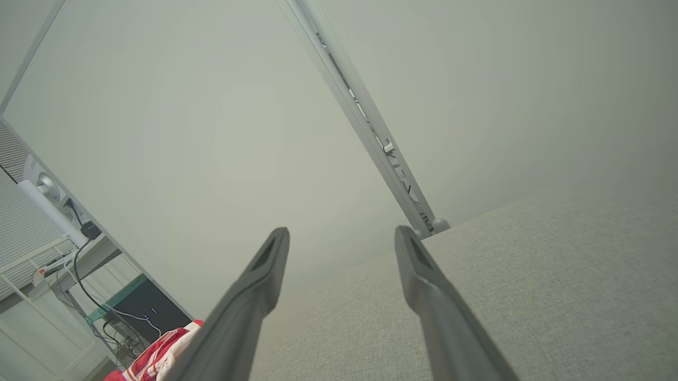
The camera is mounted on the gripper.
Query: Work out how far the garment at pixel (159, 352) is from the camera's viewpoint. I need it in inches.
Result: 21.0 inches
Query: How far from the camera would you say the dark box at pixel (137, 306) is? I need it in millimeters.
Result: 1374 millimeters
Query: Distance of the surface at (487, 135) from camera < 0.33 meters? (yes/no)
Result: no
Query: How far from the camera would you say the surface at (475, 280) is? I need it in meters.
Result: 0.289 meters
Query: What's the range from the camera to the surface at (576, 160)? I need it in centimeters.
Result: 58.4 centimeters
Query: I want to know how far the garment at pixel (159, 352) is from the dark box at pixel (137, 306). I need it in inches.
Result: 44.0 inches
